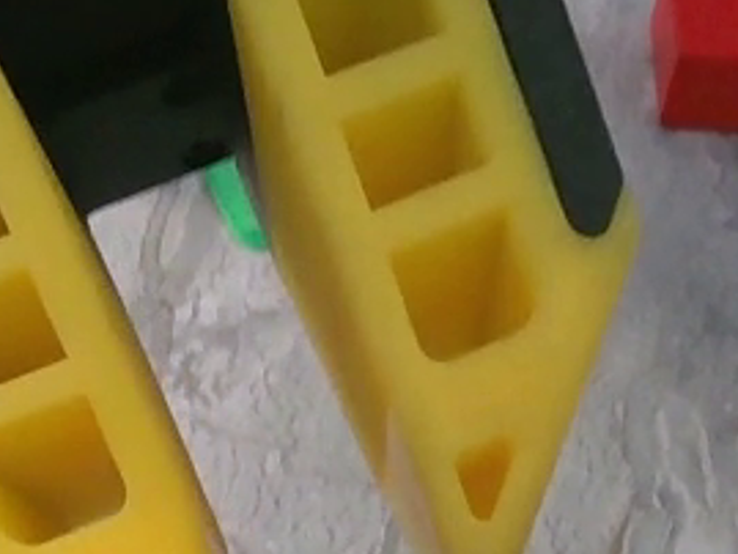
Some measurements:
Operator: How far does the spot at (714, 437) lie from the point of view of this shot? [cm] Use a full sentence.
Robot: The distance from the camera to the spot at (714, 437) is 29.4 cm.
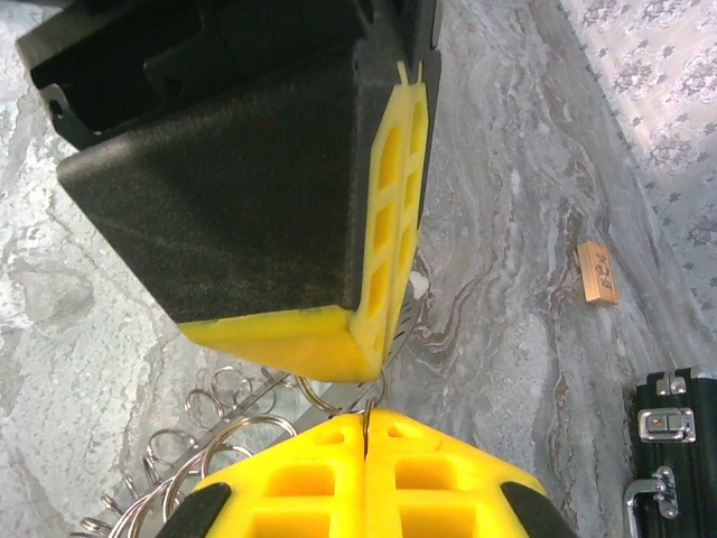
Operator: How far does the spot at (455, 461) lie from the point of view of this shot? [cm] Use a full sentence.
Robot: The distance from the camera to the spot at (455, 461) is 7.0 cm.
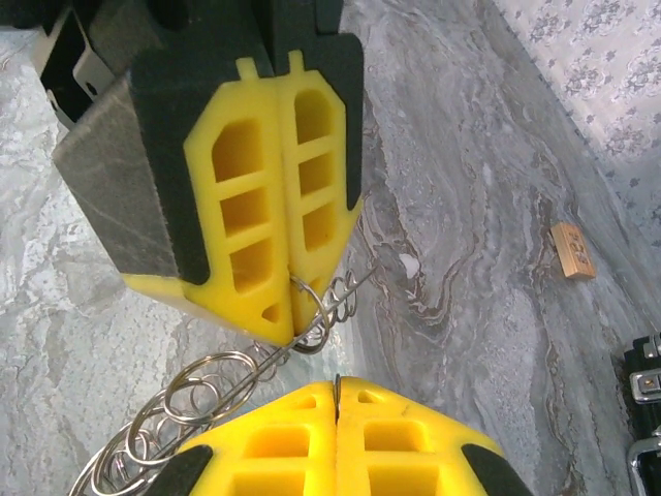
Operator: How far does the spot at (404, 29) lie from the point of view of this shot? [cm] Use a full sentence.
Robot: The distance from the camera to the spot at (404, 29) is 50.8 cm.
